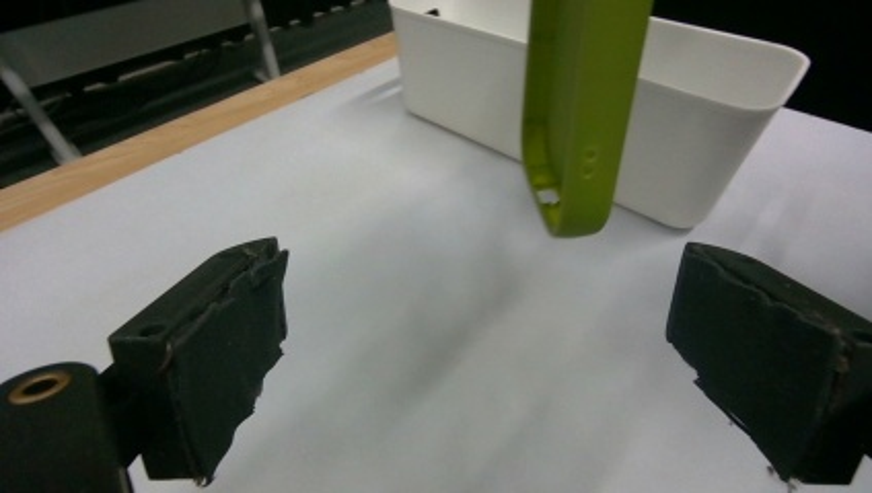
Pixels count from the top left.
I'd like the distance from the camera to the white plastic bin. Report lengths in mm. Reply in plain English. Seen from the camera, the white plastic bin lies at a depth of 232 millimeters.
